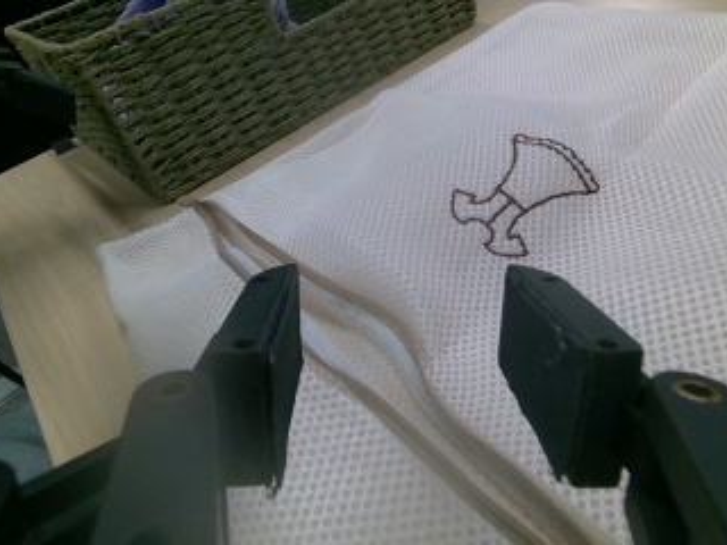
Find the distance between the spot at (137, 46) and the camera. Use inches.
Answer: 12.8
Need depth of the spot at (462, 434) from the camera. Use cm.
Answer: 17.3
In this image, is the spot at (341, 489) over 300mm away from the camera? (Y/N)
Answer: N
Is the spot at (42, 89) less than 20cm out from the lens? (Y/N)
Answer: N
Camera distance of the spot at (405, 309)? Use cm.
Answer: 21.2
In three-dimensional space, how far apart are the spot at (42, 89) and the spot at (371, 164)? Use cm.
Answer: 22.0
